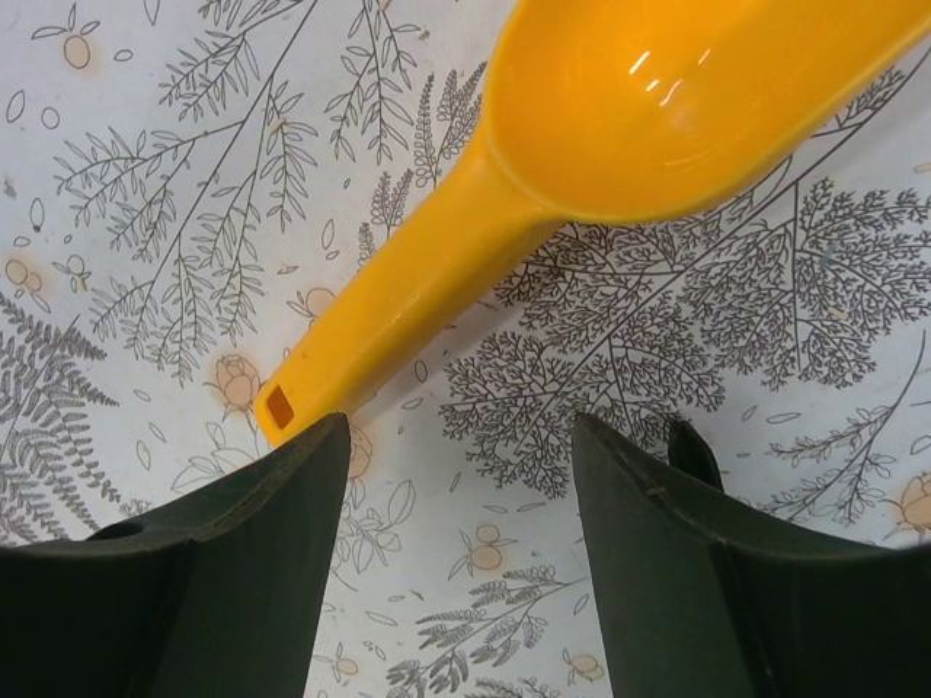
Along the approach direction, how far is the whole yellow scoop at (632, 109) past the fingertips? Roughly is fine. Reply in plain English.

The fingertips would come level with the whole yellow scoop at (632, 109) after a forward move of 2 cm.

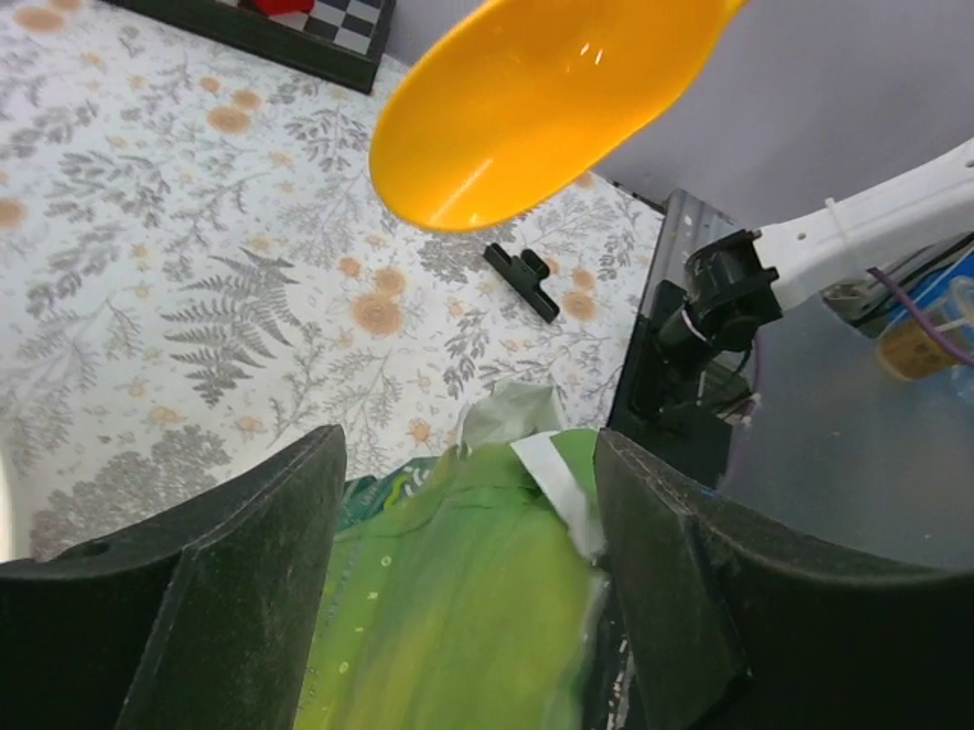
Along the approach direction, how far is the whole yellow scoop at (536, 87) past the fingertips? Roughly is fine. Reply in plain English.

The fingertips would come level with the whole yellow scoop at (536, 87) after a forward move of 10 cm.

